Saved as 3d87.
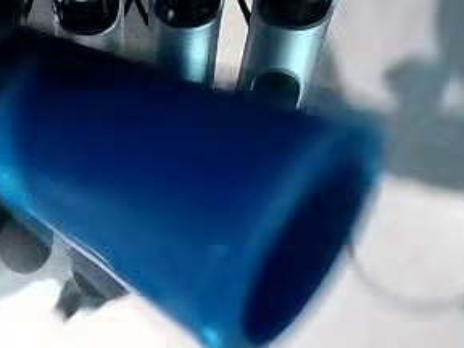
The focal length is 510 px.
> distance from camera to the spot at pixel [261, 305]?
3.2 inches
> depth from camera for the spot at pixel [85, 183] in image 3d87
3.1 inches
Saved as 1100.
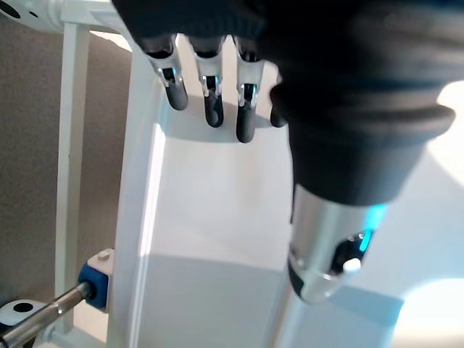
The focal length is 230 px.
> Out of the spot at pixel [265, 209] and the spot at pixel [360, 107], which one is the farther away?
The spot at pixel [265, 209]
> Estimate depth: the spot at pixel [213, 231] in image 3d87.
2.7 inches
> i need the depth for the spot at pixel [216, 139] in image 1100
6.9 inches
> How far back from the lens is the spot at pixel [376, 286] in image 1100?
6.3 inches
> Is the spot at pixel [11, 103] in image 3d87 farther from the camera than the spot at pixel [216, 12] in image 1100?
Yes
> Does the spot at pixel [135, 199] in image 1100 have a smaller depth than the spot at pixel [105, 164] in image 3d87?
No
